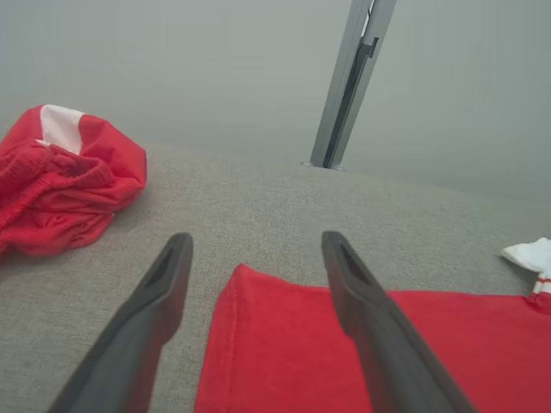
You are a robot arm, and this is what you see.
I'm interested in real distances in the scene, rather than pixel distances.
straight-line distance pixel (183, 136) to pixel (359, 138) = 14.6 inches
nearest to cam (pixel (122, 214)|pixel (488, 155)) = Pixel (122, 214)
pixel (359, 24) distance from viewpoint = 22.6 inches
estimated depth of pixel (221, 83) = 24.7 inches
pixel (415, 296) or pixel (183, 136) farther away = Pixel (183, 136)
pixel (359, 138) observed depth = 27.3 inches
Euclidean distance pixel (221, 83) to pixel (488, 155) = 22.7 inches
